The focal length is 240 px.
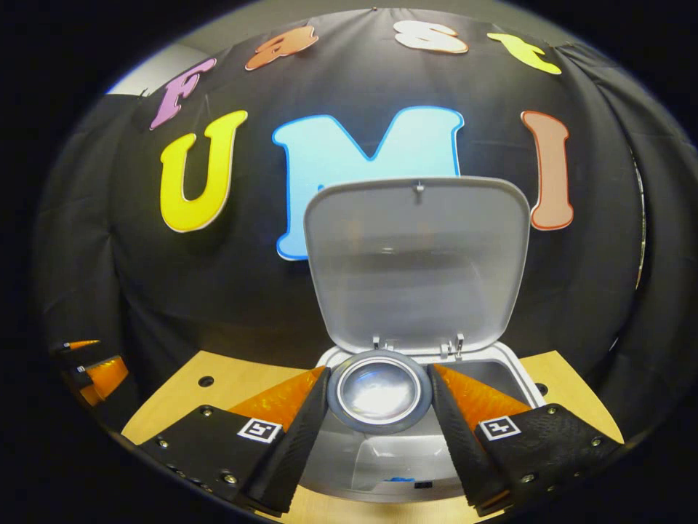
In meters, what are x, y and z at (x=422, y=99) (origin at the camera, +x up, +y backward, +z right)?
(0.345, -0.315, 0.122)

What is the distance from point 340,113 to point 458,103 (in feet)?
0.729

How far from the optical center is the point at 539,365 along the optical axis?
382 millimetres

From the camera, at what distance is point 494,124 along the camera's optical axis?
29.8cm

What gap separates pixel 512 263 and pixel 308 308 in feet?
1.245

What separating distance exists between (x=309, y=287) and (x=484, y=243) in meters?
0.339

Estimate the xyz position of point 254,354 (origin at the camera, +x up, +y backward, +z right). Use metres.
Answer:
(-0.277, -0.548, -0.264)

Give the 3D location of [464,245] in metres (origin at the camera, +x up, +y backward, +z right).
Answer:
(0.015, -0.167, 0.090)

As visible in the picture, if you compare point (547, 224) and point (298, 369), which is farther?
point (298, 369)

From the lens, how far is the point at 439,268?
0.179 m

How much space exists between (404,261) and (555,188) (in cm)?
42.1

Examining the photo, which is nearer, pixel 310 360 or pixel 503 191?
pixel 503 191

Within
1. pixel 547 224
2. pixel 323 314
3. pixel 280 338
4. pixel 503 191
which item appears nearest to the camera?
pixel 503 191

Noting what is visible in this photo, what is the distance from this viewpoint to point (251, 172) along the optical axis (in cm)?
39.9

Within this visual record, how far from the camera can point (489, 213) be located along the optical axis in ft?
0.497

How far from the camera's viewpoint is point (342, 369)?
119 mm

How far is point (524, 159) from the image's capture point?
0.303m

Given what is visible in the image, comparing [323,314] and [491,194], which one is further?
[323,314]

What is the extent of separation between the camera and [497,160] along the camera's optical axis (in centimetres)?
31.6

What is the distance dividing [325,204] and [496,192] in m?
0.131

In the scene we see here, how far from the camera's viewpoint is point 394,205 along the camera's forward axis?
16.5 centimetres

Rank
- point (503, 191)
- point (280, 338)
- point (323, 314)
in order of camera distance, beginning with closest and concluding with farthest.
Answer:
point (503, 191) → point (323, 314) → point (280, 338)

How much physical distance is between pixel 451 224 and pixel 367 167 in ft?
0.795
